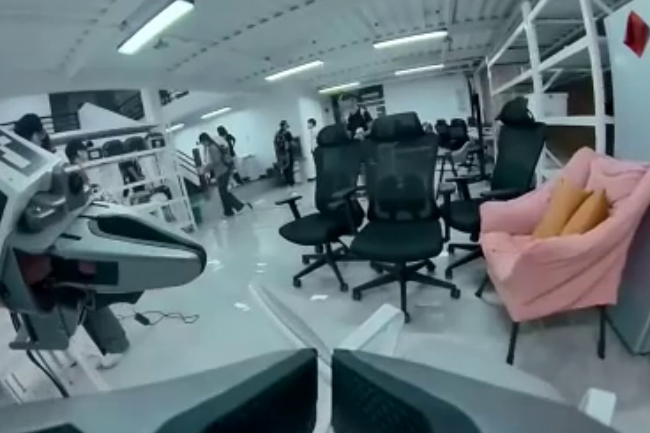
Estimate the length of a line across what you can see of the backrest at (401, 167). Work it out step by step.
Real size ≈ 46.1 cm
Endpoints: (366, 167), (435, 167)
Size in the image = 435 − 366 = 69 px
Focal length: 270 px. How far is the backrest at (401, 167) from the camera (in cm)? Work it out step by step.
Distance = focal length × real size ÷ size in the image = 270 × 46.1 ÷ 69 = 180.4 cm
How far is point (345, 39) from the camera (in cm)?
454.9
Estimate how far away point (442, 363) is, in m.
1.127
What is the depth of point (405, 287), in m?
1.577
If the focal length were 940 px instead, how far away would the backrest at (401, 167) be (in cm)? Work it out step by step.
Distance = focal length × real size ÷ size in the image = 940 × 46.1 ÷ 69 = 628.0 cm
